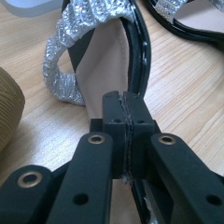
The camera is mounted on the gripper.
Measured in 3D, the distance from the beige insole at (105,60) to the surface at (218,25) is 198 mm.
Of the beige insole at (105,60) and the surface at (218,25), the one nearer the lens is the beige insole at (105,60).
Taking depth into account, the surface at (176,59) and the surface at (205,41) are 64 mm apart.
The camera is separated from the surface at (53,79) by 164 mm.
